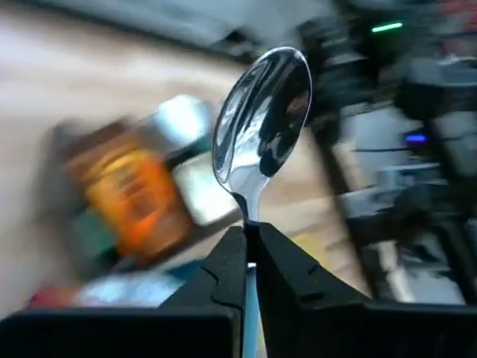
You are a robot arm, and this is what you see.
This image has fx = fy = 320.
Input: I need the length of the silver spoon at pixel column 262, row 104.
Output: 53 millimeters
